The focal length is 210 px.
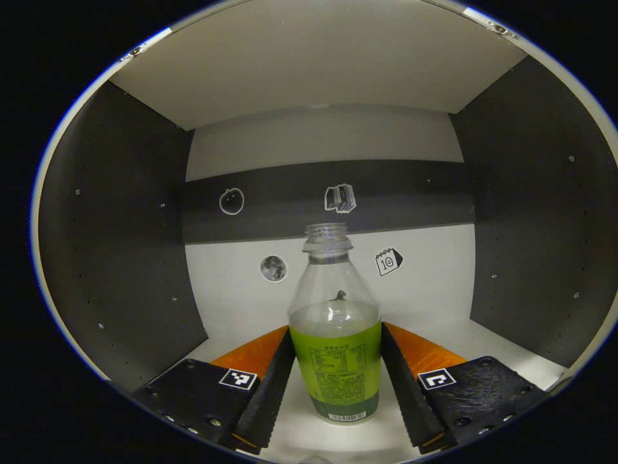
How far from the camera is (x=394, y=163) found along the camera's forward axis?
26.7 cm

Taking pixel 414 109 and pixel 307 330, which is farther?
pixel 414 109

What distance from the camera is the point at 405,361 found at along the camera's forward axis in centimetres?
7.7

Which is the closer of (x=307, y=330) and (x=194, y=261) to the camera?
(x=307, y=330)

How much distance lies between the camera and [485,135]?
187 mm

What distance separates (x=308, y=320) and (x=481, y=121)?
35.9 cm

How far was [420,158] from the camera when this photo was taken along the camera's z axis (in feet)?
0.866

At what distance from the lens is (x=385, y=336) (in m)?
0.116

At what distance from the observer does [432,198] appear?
0.265m

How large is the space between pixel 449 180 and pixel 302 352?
322 mm

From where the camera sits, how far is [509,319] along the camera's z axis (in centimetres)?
15.8

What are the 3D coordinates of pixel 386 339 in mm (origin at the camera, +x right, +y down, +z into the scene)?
(48, 82, 114)

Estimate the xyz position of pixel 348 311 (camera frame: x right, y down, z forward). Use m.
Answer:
(0.021, 0.050, 0.106)

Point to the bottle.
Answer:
(336, 335)

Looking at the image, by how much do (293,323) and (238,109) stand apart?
13.15 inches

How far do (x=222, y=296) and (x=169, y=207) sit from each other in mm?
176

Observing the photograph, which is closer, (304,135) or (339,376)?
(339,376)

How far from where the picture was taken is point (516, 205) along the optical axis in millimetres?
158
